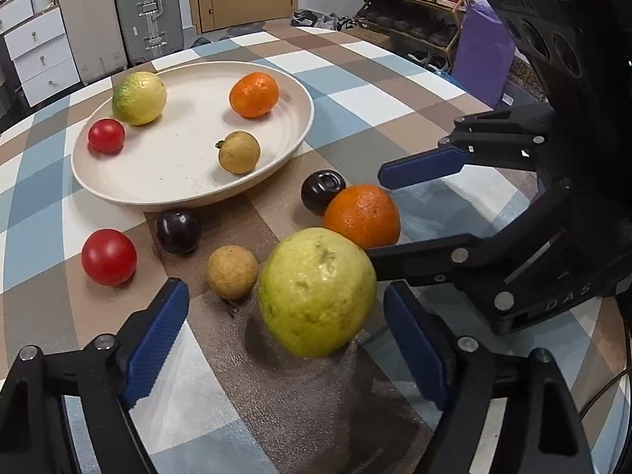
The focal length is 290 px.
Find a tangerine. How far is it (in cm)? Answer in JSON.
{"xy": [254, 94], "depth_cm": 21.9}
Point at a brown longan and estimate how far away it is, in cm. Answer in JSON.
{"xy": [240, 152], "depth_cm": 17.9}
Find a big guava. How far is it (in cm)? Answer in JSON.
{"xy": [316, 290], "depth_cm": 9.8}
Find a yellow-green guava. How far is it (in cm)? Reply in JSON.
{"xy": [139, 96], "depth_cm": 20.9}
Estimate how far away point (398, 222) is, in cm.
14.2
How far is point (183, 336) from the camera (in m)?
0.126
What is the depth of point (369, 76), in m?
0.319
